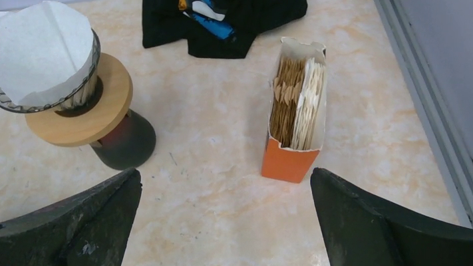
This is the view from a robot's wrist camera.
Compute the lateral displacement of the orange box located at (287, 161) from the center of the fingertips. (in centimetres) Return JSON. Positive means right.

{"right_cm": 6.3}

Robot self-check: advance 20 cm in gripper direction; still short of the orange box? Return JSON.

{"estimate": false}

